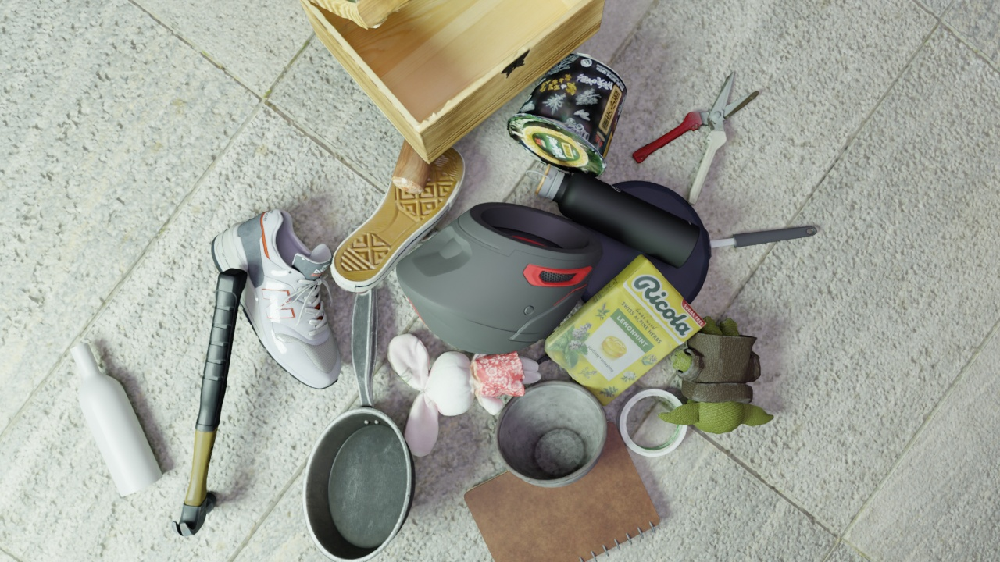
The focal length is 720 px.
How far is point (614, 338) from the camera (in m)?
0.912
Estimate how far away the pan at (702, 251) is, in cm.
97.5
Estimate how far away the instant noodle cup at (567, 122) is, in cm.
91.4
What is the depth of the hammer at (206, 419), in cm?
86.2
